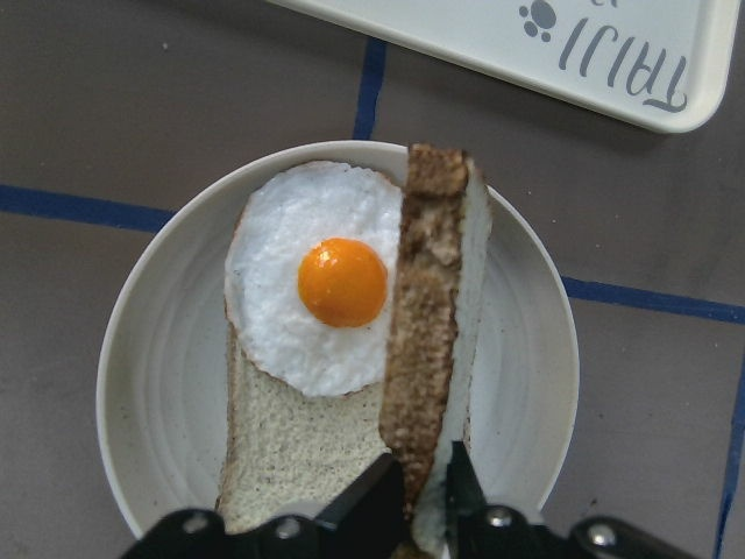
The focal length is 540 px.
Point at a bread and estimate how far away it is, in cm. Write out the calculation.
Pixel: (446, 212)
Endpoints: (411, 519), (454, 150)
Size in pixels = sqrt((454 - 411)^2 + (519 - 150)^2) = 371 px
Physical size ≈ 9.3 cm
Depth = focal length * physical size / size in pixels = 540 * 9.3 / 371 = 13.5 cm
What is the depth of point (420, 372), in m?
0.135
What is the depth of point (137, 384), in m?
0.201
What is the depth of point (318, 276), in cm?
20.3
